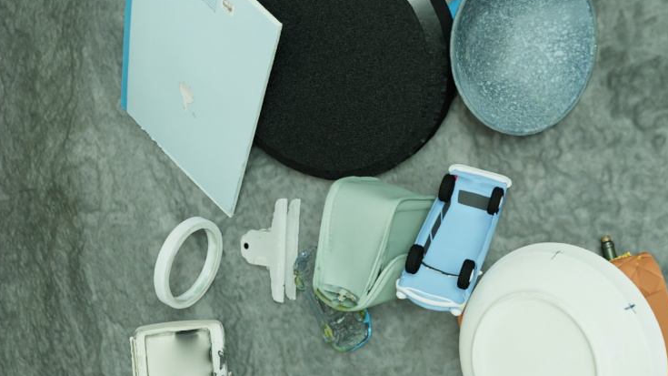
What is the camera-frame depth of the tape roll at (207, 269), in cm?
82.7
